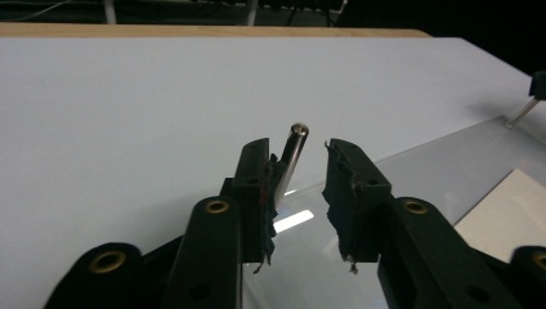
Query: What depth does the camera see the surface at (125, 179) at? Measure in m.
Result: 0.143 m
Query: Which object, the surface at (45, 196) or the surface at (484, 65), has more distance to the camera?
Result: the surface at (484, 65)
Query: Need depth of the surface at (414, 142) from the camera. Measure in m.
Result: 0.233 m
